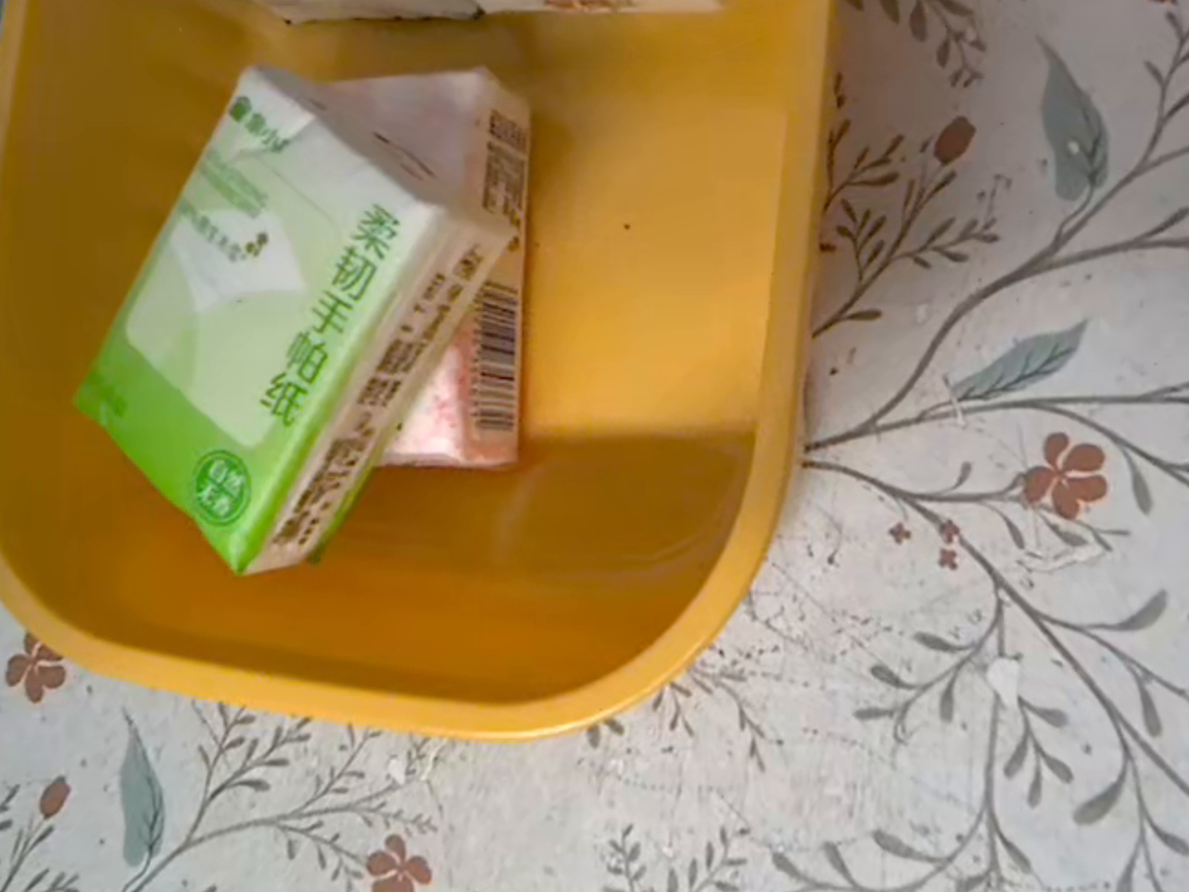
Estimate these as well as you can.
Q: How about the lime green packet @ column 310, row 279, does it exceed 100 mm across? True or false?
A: false
